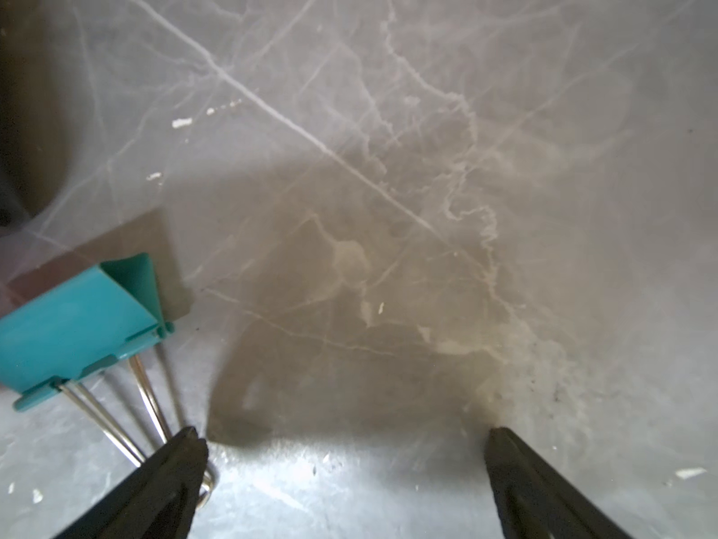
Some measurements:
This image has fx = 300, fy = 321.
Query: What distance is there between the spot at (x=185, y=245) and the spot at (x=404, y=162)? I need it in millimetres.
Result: Estimated: 72 mm.
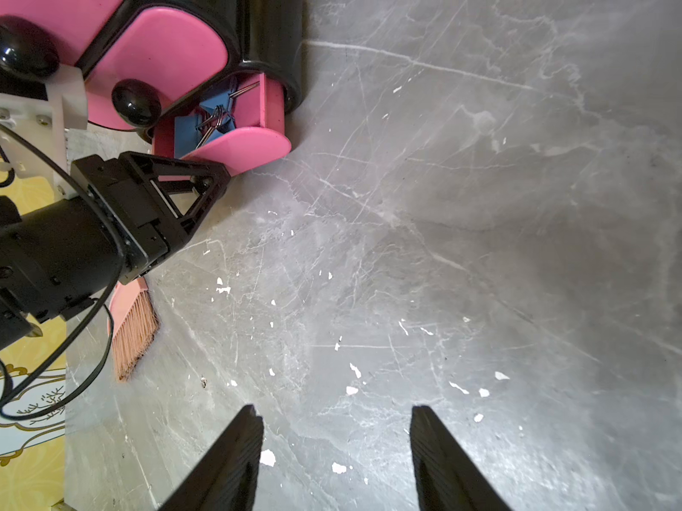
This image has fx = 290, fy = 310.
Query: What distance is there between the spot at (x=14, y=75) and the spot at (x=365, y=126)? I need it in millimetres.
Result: Estimated: 217 mm.
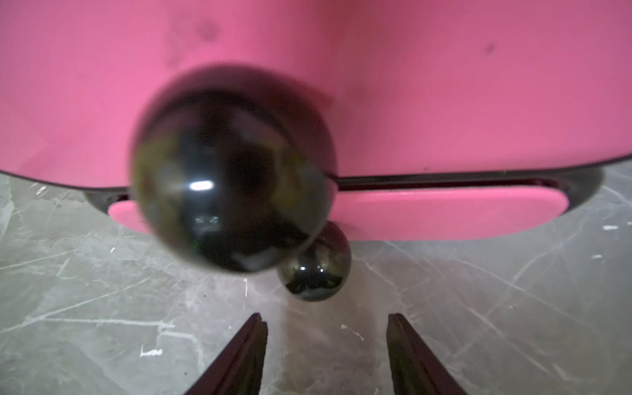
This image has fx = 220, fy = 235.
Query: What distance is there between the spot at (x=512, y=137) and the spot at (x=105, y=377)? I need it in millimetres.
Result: Estimated: 197 mm.
